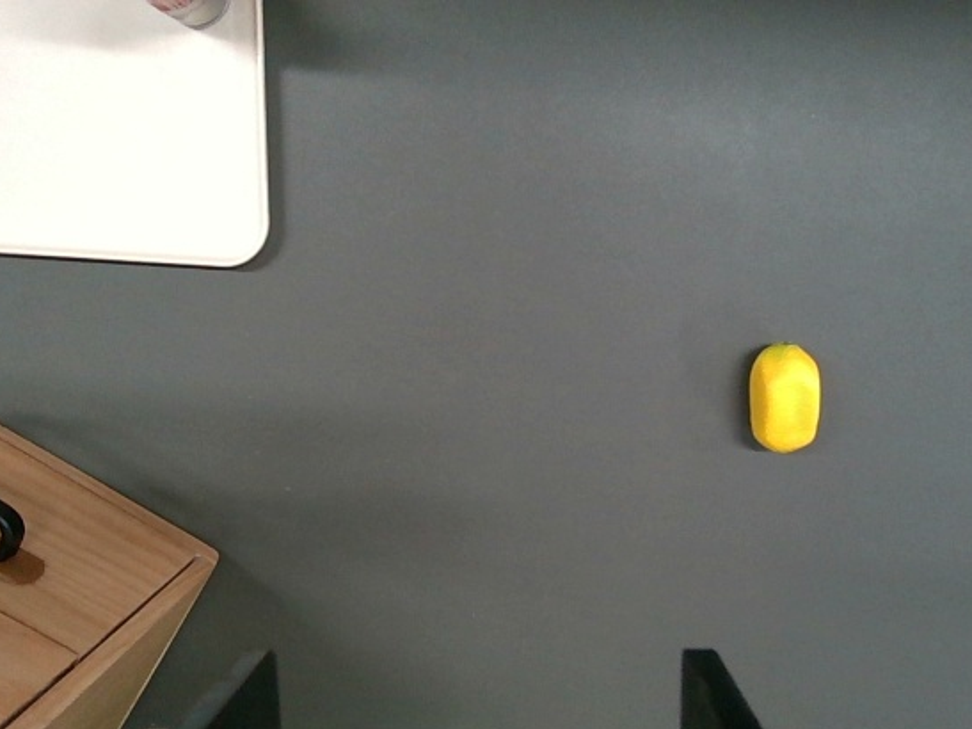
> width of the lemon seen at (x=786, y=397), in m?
0.051 m
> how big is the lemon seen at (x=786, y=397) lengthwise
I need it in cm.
8.1 cm
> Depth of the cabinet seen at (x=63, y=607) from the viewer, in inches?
17.1 in
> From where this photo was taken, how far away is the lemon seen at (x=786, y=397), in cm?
48.7 cm
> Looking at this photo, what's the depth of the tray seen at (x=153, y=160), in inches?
19.4 in
